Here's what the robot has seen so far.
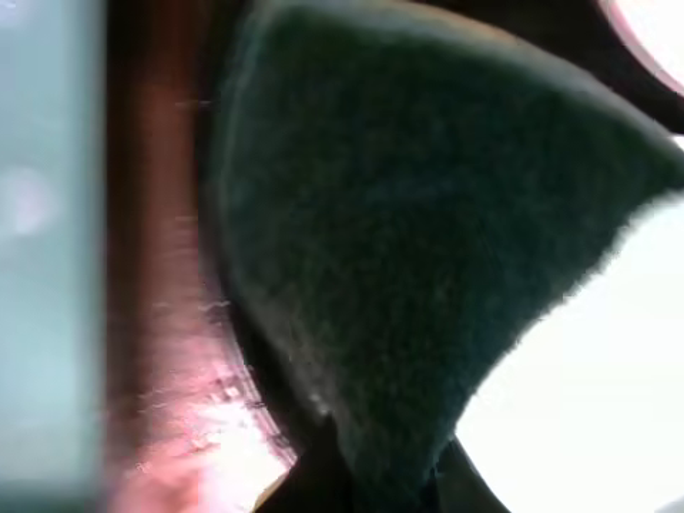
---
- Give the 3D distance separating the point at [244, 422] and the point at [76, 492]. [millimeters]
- 65 mm
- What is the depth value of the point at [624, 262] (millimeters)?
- Close to 162 mm.
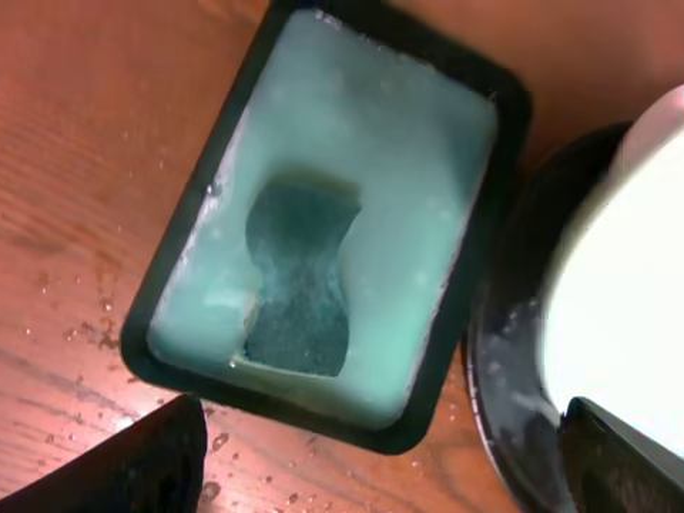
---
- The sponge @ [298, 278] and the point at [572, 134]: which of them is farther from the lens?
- It's the point at [572, 134].
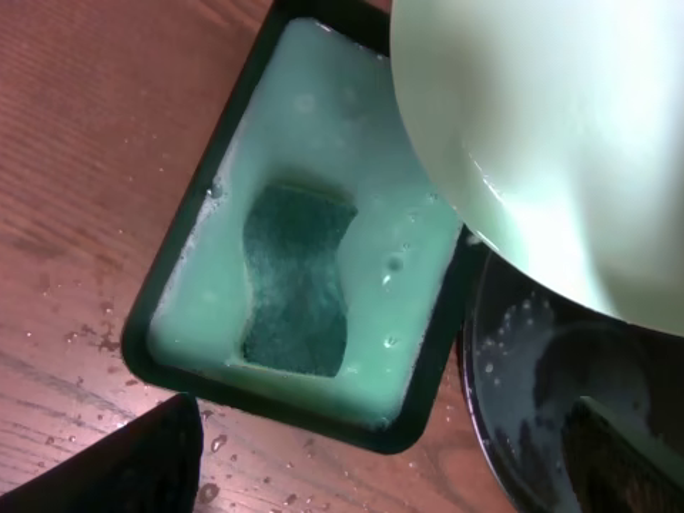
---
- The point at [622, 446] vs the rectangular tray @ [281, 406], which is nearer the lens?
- That would be the point at [622, 446].
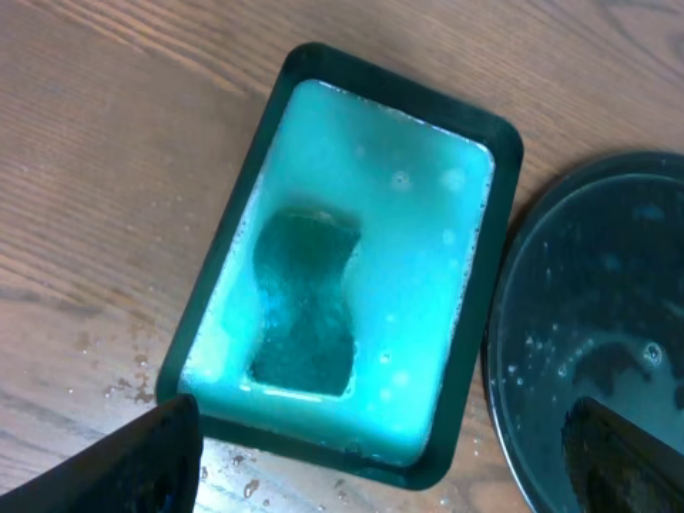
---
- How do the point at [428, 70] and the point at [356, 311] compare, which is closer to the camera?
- The point at [356, 311] is nearer the lens.
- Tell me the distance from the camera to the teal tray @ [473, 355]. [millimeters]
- Roughly 329 mm.
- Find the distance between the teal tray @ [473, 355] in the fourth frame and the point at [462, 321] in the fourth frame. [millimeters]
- Just about 26 mm.
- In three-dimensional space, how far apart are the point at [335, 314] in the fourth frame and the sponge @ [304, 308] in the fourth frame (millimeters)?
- Just about 22 mm.
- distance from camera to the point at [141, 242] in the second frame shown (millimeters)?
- The camera is 295 mm from the point at [141, 242] in the second frame shown.
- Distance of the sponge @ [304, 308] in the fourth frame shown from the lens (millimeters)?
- About 323 mm from the camera.
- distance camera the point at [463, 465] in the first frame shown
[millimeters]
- Looks like 64 mm.
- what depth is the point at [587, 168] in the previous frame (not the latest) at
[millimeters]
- 161 mm from the camera.
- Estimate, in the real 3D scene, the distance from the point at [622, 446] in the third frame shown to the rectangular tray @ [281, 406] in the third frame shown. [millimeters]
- ~257 mm
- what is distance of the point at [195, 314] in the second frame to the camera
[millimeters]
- Its depth is about 294 mm.
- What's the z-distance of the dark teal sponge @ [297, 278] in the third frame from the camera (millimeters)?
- I'd say 310 mm.
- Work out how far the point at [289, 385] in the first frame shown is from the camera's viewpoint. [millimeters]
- Estimated at 161 mm.
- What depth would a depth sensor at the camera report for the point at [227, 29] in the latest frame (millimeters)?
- Close to 361 mm.
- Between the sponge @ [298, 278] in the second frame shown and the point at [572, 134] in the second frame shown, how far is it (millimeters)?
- 254 mm
